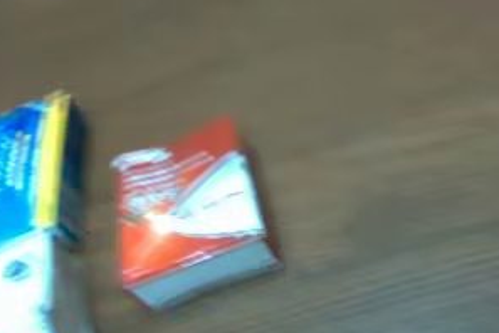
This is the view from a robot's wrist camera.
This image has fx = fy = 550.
[request] Is the box at [192, 226]'s width under 6 cm? True or false?
[reply] false
[request] Camera distance of the box at [192, 226]? Answer in centimetres.
[reply] around 26.2 cm
